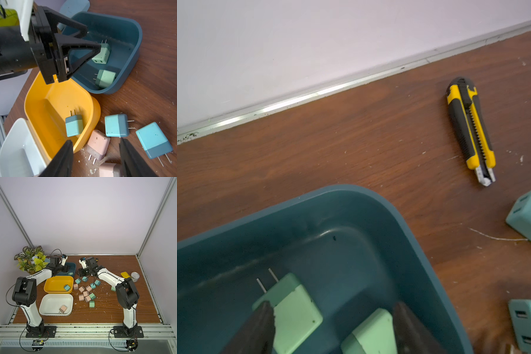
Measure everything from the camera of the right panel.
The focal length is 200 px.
<question>The teal bin at pixel [352, 208]: how far in front of the fingers, along the direction the hand points (millimeters)? Just the number.</question>
<answer>92</answer>
<question>Is the closest approach of the TCP's axis to the teal bin at pixel [352, 208] within 10 mm? Yes or no?</question>
<answer>No.</answer>
